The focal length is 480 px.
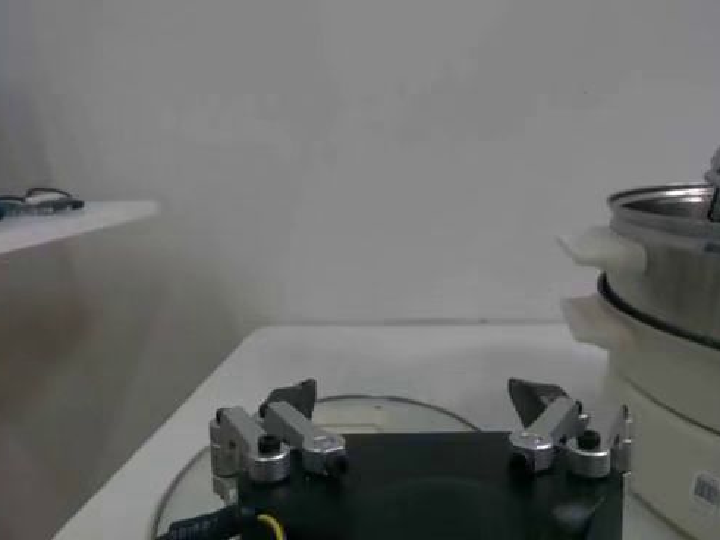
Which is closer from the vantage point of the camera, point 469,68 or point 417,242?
point 469,68

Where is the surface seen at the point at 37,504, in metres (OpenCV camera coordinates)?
(-0.622, 0.452, 0.957)

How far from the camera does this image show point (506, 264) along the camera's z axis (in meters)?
0.696

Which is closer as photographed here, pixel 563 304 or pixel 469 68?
pixel 563 304

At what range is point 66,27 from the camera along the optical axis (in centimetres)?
72.0

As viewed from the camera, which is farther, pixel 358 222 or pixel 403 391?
pixel 358 222

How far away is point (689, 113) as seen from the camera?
604 mm

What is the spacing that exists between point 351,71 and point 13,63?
51.2 centimetres

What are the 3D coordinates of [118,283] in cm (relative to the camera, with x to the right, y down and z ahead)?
(-39.4, 2.3, 80.8)

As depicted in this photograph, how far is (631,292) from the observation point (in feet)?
1.080

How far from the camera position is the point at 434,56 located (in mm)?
643

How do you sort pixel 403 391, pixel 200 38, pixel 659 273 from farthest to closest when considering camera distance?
pixel 200 38
pixel 403 391
pixel 659 273

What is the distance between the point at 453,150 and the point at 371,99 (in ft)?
0.441

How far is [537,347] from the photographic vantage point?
24.61 inches

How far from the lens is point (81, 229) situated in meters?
0.520

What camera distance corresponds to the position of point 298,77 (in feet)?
2.230

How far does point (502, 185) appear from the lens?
26.33 inches

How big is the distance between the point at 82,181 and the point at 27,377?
15.09 inches

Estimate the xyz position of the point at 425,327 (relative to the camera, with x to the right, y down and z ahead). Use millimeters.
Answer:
(99, 86, 714)

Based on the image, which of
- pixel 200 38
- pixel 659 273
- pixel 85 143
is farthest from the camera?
pixel 85 143

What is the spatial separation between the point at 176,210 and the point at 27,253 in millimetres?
280

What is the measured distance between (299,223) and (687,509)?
0.575m

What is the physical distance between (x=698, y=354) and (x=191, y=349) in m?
0.731
